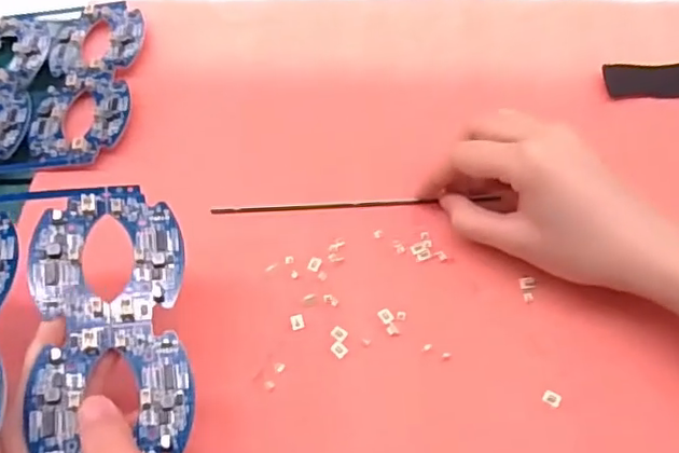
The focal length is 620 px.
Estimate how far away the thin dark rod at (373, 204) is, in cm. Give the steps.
Edge pixels: (209, 212), (499, 197)
True size ≈ 17.3 cm
Size in pixels = √((499 − 209)² + (212 − 197)²) = 290 px
Depth = focal length × true size / size in pixels = 620 × 17.3 / 290 = 37.0 cm
